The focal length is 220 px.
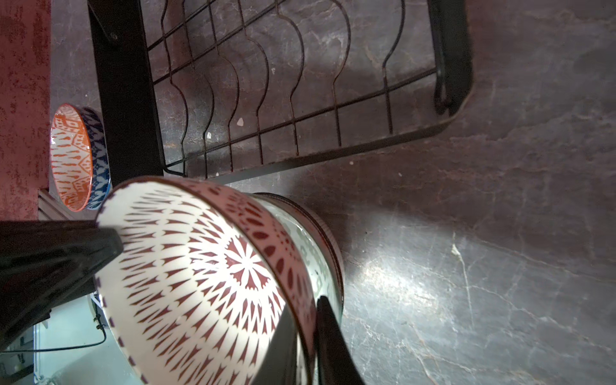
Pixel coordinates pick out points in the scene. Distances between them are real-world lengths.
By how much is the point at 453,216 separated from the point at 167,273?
0.621 feet

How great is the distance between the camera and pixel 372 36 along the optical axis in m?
0.166

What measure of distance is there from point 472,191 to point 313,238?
11.5 cm

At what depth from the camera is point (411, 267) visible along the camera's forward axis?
0.166 m

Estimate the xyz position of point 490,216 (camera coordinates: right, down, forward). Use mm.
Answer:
(123, 19, 144)

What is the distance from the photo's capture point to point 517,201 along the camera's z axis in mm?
137

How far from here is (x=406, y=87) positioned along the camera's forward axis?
15.9cm

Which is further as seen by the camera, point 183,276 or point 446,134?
point 446,134

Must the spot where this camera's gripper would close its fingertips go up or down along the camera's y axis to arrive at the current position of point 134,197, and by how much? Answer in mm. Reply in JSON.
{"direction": "up", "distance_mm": 46}

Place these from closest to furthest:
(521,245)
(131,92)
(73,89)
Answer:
(521,245), (131,92), (73,89)

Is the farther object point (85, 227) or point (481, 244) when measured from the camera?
point (481, 244)

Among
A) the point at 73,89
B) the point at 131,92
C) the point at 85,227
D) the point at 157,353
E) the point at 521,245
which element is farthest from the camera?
the point at 73,89

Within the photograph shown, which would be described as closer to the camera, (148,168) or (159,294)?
(159,294)

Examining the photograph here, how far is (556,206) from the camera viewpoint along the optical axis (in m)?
0.130

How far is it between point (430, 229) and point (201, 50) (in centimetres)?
28.5

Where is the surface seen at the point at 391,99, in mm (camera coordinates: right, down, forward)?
(66, -62, 164)

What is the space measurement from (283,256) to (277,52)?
0.633 feet

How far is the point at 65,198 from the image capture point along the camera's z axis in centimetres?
27.3

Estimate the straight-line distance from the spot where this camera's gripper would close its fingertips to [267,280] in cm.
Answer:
3.9

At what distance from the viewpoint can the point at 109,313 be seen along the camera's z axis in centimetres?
11.2

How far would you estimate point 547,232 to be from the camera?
0.132 meters

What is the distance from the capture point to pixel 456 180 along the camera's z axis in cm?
15.0

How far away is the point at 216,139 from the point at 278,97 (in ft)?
0.292

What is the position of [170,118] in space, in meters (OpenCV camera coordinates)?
(-0.173, -0.083, 0.279)

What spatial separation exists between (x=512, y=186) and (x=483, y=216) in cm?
2.4

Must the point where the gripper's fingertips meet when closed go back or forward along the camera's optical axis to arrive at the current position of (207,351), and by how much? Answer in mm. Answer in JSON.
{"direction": "forward", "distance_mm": 29}

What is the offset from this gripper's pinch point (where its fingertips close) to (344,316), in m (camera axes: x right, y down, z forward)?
(0.036, 0.058, 0.098)
